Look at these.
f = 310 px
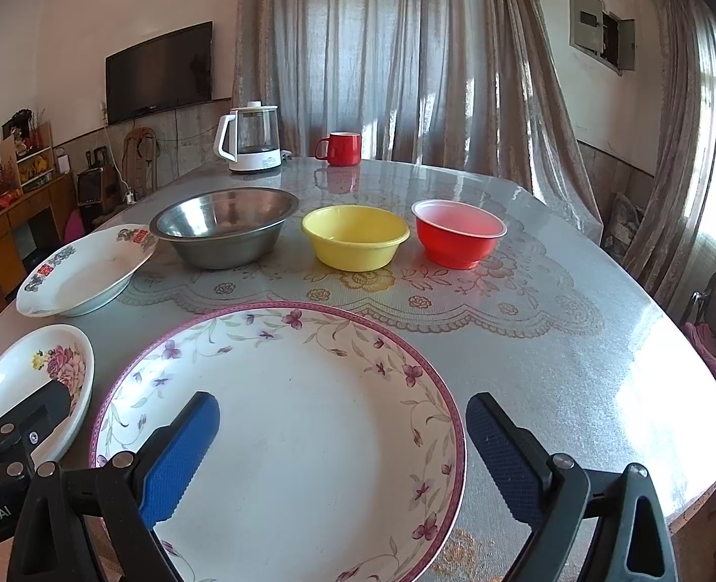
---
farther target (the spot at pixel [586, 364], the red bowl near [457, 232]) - the red bowl near [457, 232]
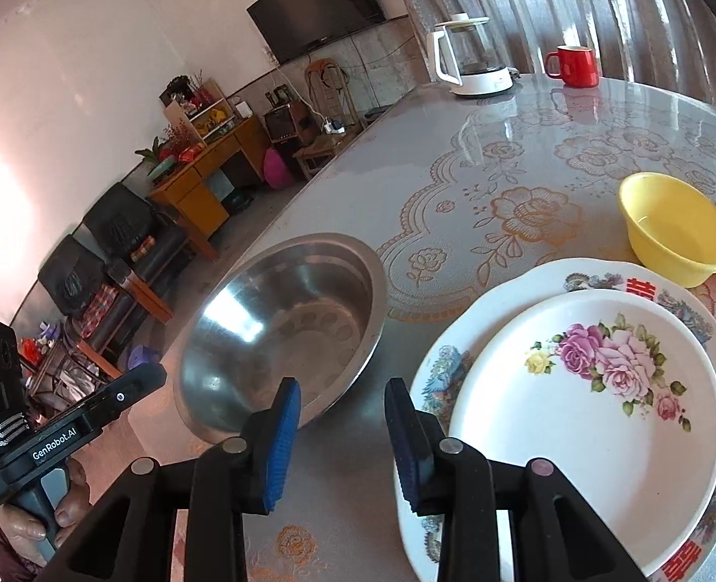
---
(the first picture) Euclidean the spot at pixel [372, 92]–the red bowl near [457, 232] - 168 centimetres
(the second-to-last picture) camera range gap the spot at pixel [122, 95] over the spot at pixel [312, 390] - 127 centimetres
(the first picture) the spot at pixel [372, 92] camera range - 156 centimetres
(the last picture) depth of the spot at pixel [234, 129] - 236 centimetres
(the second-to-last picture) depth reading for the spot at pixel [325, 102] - 160 centimetres
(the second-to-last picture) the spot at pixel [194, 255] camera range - 28 centimetres
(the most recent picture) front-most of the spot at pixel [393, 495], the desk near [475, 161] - the spot at pixel [393, 495]
